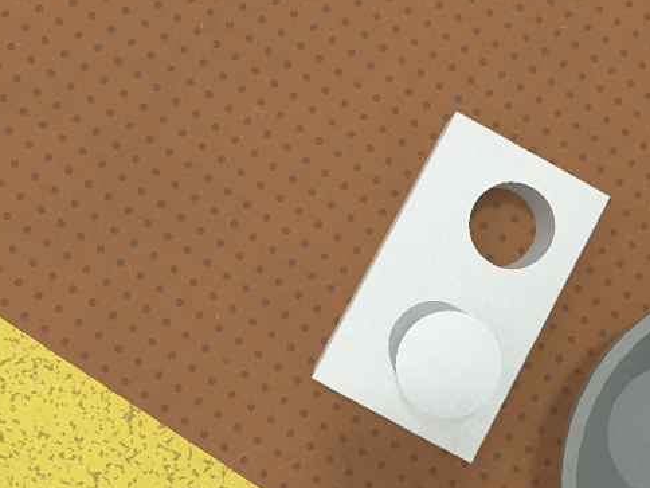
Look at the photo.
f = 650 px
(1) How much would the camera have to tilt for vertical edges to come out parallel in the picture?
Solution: 88 deg.
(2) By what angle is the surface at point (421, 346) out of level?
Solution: 0 deg.
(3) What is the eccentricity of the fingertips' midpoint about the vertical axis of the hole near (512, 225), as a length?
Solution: 7.4 centimeters.
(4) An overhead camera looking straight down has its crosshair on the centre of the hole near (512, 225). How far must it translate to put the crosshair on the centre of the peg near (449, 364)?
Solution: 4.8 centimeters.
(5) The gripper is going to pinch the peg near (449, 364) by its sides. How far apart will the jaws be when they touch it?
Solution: 3.0 centimeters.
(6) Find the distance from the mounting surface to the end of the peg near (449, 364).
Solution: 3.3 centimeters.
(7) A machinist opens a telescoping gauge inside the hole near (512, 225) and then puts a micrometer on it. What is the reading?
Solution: 3.0 centimeters.
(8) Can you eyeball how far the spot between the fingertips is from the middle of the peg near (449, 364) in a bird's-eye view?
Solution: 2.8 centimeters.
